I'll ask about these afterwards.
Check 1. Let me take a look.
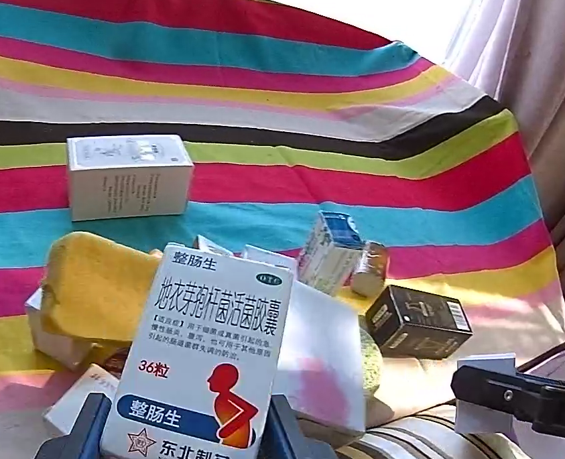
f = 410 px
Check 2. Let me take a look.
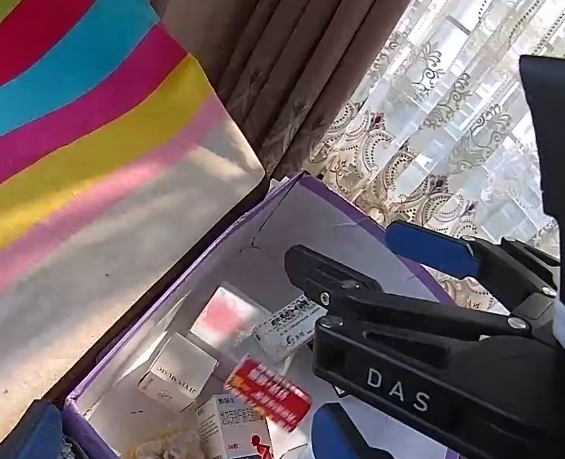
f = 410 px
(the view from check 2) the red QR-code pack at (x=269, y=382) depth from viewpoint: 23 cm
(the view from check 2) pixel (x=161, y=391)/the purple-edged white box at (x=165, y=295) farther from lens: pixel (x=161, y=391)
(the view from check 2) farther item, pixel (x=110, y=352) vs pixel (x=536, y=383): pixel (x=110, y=352)
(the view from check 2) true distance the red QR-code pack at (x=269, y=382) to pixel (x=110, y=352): 9 cm
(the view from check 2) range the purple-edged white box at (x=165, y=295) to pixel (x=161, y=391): 10 cm
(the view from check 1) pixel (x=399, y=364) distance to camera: 31 cm
